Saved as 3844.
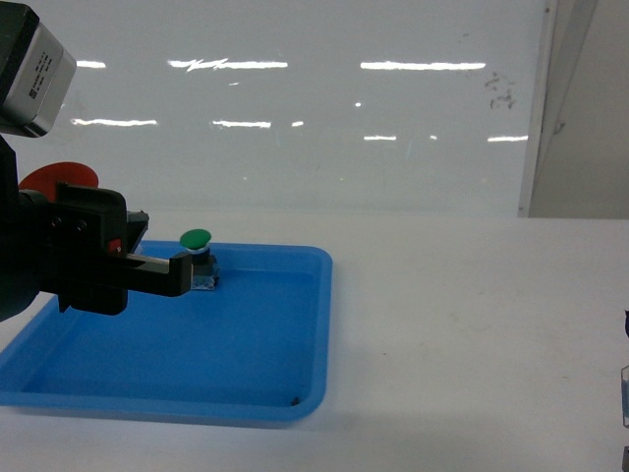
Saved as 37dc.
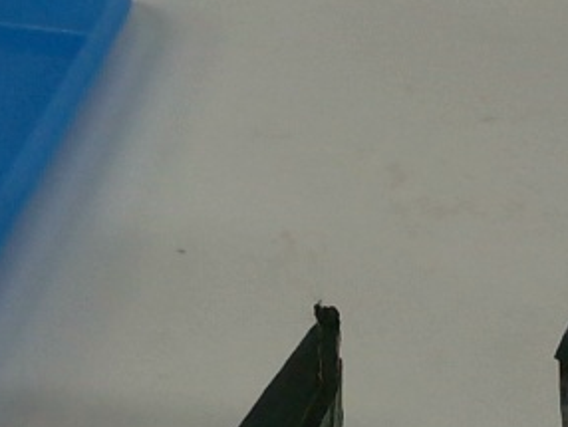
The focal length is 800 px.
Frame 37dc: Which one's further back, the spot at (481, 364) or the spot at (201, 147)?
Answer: the spot at (201, 147)
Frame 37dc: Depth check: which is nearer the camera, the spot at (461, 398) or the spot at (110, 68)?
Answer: the spot at (461, 398)
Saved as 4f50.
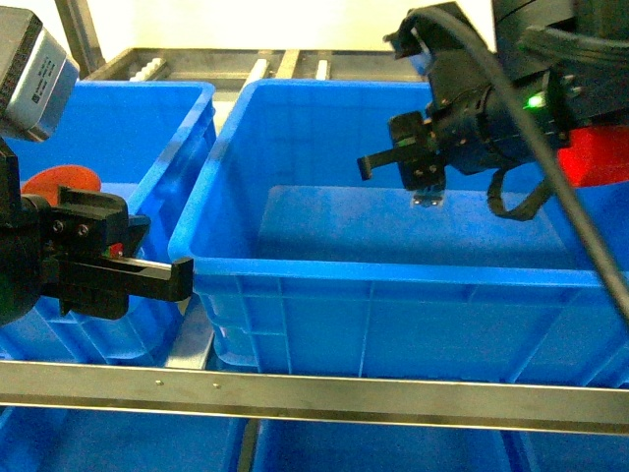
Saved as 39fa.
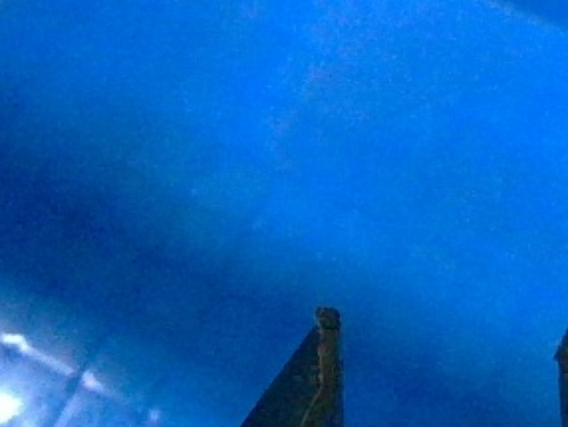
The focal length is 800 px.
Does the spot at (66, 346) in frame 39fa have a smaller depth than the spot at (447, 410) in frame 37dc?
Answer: yep
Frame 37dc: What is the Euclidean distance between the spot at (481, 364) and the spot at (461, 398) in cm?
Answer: 1.7 cm
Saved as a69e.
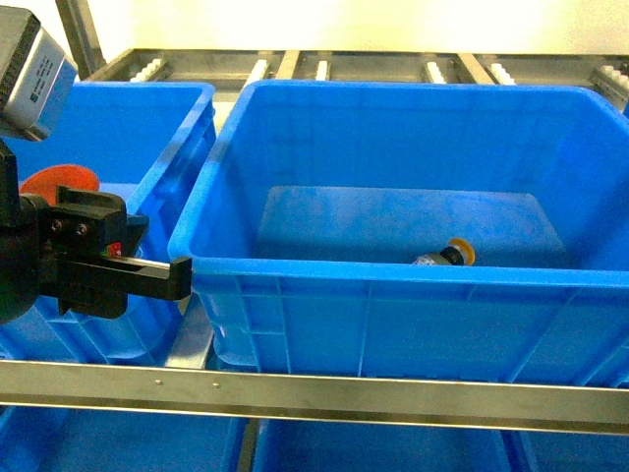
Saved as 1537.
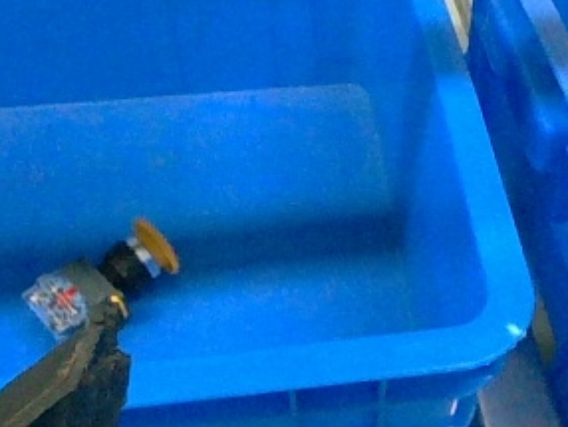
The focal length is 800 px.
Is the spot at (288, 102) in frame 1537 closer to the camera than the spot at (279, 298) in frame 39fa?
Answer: nope
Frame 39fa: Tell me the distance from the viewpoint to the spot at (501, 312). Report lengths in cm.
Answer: 23.2 cm
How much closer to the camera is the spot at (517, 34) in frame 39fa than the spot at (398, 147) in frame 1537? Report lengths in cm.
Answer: 20.5 cm
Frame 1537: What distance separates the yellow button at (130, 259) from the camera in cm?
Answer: 45.0 cm
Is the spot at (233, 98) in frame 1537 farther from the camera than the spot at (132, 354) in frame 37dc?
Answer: yep
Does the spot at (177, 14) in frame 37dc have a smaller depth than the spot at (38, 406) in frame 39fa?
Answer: nope
